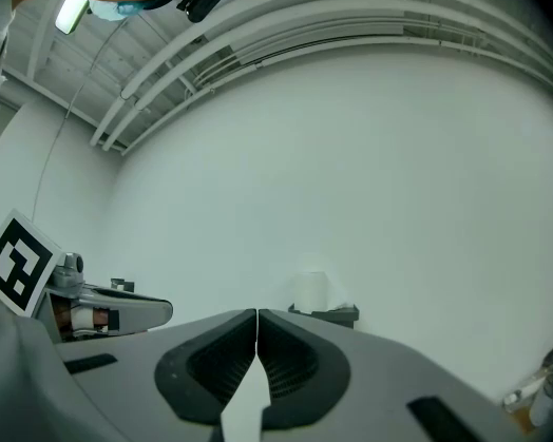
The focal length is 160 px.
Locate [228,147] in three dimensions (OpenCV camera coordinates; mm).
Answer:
(-253, -409, 810)

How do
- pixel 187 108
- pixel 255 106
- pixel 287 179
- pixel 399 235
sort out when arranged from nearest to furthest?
1. pixel 399 235
2. pixel 287 179
3. pixel 255 106
4. pixel 187 108

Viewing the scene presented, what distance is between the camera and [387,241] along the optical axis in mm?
444

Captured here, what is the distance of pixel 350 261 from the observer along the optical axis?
0.46 meters

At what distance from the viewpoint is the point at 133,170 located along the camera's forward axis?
1.27 m

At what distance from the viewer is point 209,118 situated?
100.8 cm

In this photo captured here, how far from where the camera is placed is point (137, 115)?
1342mm

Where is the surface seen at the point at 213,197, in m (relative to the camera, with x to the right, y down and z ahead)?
(-0.295, -0.114, 0.715)

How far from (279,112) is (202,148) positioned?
511mm

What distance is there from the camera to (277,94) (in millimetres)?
850

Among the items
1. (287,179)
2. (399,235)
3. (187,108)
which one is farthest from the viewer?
(187,108)

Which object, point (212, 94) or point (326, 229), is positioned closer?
point (326, 229)

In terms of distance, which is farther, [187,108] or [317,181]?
[187,108]

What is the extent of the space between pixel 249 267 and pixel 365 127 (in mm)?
735

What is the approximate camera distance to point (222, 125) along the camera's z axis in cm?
91.3

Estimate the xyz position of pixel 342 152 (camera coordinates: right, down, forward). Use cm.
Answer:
(25.8, -26.5, 58.7)

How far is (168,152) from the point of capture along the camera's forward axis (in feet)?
3.49

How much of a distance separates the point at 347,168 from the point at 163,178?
3.739 ft

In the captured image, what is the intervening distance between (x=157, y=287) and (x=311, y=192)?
0.88 meters

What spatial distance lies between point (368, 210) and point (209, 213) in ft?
2.09

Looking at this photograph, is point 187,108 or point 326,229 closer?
point 326,229

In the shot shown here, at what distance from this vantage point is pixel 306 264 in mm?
491

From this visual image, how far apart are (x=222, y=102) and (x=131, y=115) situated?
101.5 cm
